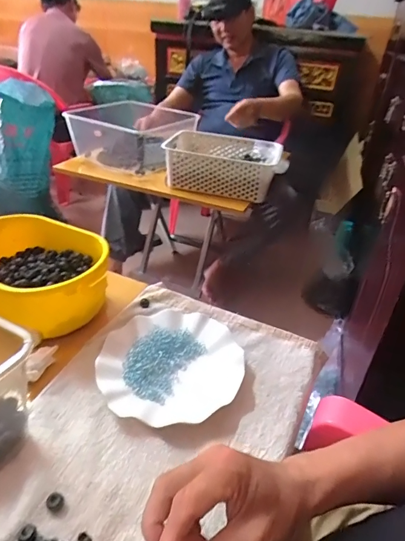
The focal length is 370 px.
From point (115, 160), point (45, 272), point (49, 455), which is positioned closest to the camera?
point (49, 455)

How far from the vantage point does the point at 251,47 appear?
1.567m

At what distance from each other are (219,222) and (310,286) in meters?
0.476

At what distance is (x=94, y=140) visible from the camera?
1100mm

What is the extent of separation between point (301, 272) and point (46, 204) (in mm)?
1197

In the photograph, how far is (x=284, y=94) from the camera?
145.9 cm

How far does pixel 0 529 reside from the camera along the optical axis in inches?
13.09

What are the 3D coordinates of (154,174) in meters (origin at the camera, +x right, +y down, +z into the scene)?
(-0.139, -0.282, 1.093)

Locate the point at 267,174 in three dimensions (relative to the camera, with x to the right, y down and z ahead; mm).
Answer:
(168, -247, 947)

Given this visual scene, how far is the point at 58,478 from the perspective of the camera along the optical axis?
1.254 ft

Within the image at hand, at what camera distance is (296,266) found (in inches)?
59.95

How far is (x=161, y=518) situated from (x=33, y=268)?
0.414m

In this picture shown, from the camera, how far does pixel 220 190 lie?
984 mm

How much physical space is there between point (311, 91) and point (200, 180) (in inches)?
38.49

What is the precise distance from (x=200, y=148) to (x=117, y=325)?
74.4 cm

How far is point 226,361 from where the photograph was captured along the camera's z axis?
0.488 meters

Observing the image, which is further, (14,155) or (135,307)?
(14,155)

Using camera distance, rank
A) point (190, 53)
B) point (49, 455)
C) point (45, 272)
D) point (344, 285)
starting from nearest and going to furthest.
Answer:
point (49, 455) < point (45, 272) < point (344, 285) < point (190, 53)

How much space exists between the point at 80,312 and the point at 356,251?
116.1 centimetres

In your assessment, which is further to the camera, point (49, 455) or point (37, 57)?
point (37, 57)

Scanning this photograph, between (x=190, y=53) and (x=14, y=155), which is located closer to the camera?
(x=14, y=155)

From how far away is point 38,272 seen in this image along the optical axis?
552 millimetres

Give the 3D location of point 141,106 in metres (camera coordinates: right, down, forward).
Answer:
(-0.206, -0.558, 1.273)
